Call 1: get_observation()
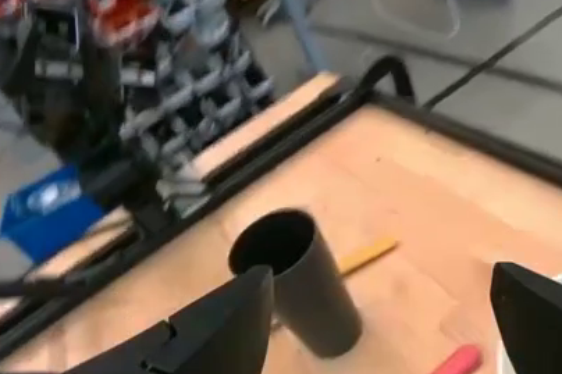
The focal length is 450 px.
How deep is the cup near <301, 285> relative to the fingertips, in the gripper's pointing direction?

19.8 centimeters in the pointing direction.

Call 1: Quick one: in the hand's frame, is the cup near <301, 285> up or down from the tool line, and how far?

Should be 11.9 centimeters down.

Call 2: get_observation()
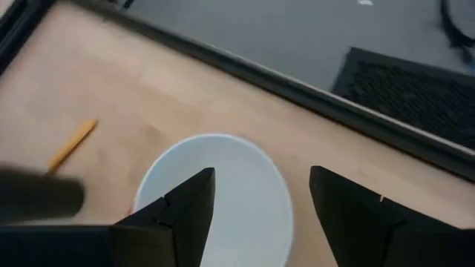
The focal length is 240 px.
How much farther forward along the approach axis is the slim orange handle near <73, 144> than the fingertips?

23.9 centimeters in the pointing direction.

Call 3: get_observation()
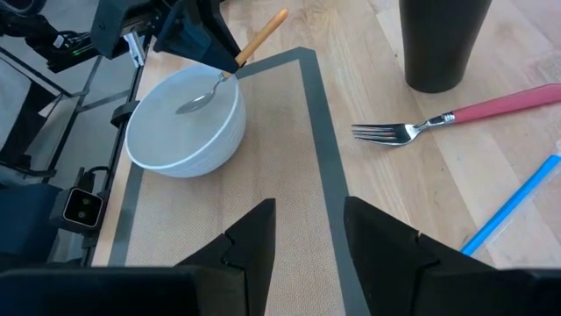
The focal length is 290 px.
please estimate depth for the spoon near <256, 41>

Depth: 27.0 centimeters.

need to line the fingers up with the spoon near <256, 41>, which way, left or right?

The spoon near <256, 41>? left.

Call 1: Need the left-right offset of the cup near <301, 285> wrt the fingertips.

That's 3.7 centimeters to the left.

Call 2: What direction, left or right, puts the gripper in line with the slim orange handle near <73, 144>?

Left, that's it.

